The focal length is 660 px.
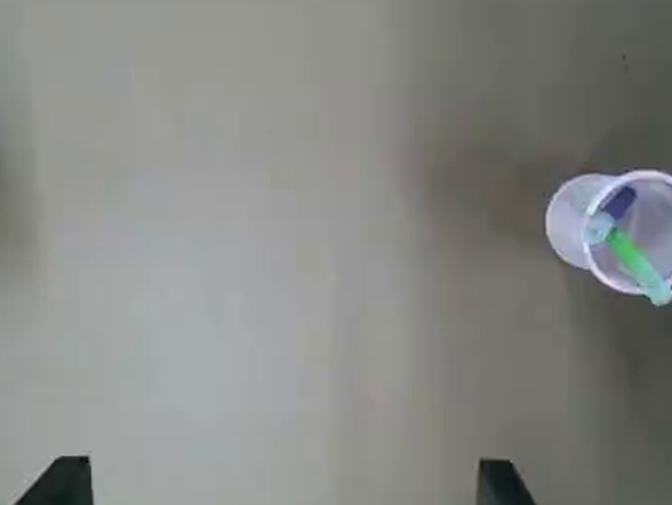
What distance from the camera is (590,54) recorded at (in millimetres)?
555

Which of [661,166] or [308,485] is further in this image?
[308,485]

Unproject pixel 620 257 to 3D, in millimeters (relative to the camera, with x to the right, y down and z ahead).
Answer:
(211, 4, 489)

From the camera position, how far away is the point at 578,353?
0.593m

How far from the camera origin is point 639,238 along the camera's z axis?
0.542 meters

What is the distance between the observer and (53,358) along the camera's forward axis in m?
0.591

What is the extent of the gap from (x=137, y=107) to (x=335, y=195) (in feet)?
0.608

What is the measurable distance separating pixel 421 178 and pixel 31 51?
35.0 cm

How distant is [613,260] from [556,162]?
0.107 m

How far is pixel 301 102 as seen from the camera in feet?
1.835

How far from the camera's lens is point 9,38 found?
21.63 inches

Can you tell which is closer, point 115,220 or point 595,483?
point 115,220

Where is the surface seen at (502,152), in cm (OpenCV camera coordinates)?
(14.3, -8.6, 56.7)

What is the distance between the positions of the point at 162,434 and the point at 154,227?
0.634 ft

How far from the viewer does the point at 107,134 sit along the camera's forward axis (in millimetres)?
562

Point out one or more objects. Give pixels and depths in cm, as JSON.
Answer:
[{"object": "green pen", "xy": [635, 264], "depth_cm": 48.2}]

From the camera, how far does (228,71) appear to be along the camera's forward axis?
555 millimetres
